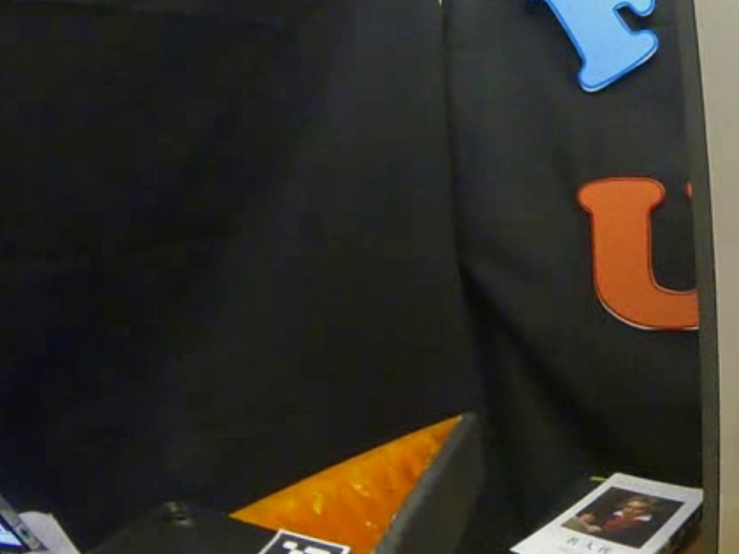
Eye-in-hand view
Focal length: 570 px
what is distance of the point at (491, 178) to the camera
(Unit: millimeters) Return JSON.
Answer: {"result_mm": 1047}
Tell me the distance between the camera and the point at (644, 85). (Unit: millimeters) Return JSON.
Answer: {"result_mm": 839}
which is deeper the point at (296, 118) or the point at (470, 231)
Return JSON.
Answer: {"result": "point at (470, 231)"}
